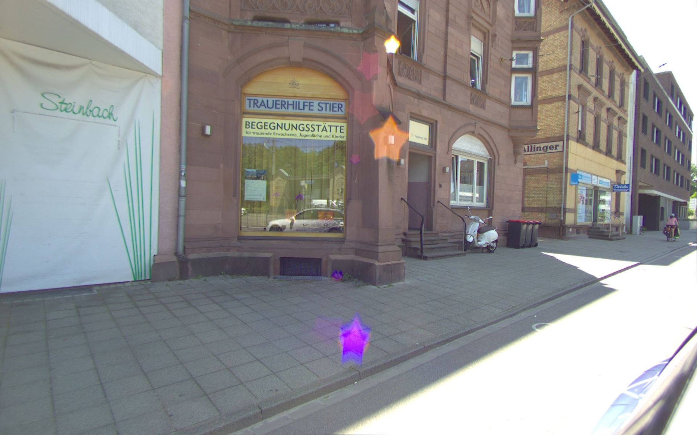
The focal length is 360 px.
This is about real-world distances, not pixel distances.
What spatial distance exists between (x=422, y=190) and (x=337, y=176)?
4.74 m

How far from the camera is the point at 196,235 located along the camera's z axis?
6.47 meters

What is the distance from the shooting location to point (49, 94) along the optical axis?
5048 mm

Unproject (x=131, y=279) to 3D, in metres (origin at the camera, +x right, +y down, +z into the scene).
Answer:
(-3.42, 1.02, 5.80)

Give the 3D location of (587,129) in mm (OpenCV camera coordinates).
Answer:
(14147, -4678, 20940)

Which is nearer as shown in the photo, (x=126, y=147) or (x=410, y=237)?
(x=126, y=147)

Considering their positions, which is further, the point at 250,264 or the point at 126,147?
the point at 250,264

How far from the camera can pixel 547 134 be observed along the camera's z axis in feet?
65.9

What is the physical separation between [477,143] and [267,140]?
8491 millimetres

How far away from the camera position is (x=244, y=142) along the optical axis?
24.5 ft

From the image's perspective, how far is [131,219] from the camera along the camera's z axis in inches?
228

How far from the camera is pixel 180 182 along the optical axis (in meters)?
6.14

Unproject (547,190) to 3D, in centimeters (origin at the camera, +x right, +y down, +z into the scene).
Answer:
(1134, -125, 2003)

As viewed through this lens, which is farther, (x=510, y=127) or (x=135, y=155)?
(x=510, y=127)

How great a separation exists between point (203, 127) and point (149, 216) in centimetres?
176

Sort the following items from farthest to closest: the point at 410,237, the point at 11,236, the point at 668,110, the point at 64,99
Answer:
the point at 668,110, the point at 410,237, the point at 64,99, the point at 11,236

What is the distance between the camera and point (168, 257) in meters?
6.06

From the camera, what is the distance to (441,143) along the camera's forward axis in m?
11.2

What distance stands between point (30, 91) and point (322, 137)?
450cm

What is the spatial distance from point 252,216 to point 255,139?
5.18 feet

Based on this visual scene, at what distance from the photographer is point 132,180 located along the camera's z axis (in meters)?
5.78

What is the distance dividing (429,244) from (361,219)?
389cm

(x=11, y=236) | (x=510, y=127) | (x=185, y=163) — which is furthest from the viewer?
(x=510, y=127)
